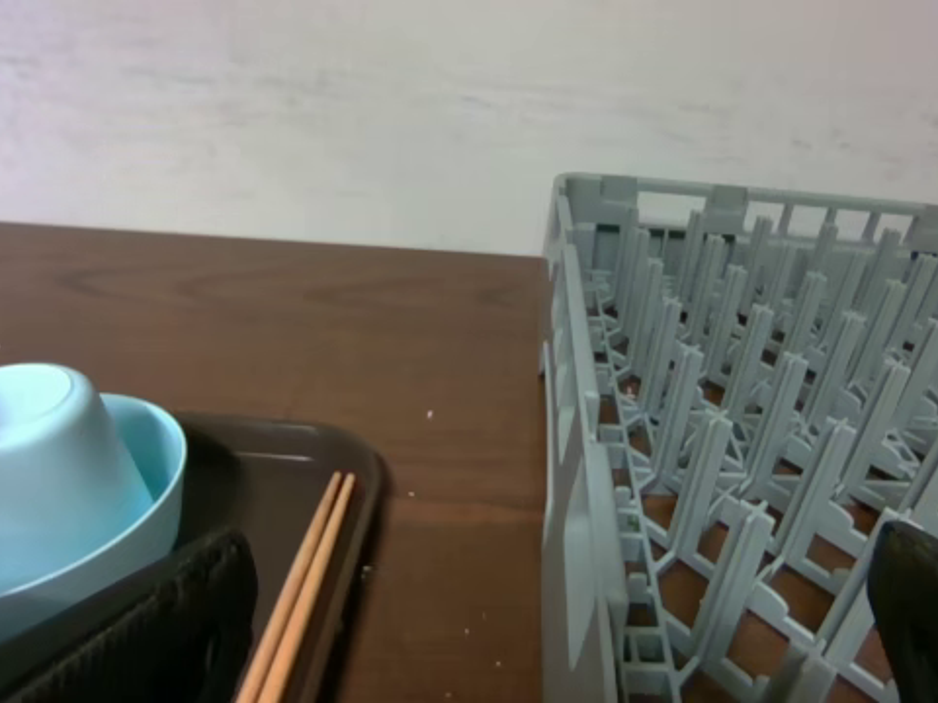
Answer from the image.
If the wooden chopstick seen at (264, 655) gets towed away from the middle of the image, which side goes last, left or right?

right

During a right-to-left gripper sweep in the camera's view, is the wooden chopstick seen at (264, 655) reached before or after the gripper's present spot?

after

